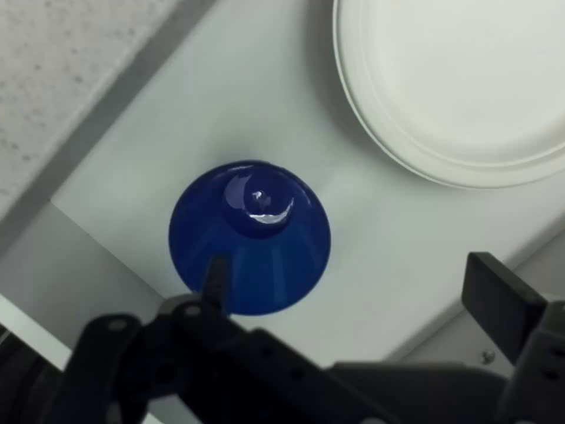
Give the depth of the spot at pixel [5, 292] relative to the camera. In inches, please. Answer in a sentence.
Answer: The camera sees the spot at pixel [5, 292] at a depth of 7.6 in.
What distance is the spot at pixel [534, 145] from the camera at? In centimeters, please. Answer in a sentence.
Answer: The spot at pixel [534, 145] has a depth from the camera of 24.8 cm.
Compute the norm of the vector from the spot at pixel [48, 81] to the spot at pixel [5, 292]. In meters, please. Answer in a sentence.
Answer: From the spot at pixel [48, 81] to the spot at pixel [5, 292] it is 0.133 m.
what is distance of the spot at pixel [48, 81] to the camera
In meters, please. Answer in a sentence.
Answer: The range from the camera to the spot at pixel [48, 81] is 0.104 m.
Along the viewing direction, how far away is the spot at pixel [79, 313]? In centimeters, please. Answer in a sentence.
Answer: Relative to the camera, the spot at pixel [79, 313] sits at a depth of 21.8 cm.
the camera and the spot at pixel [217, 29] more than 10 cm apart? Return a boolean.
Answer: true
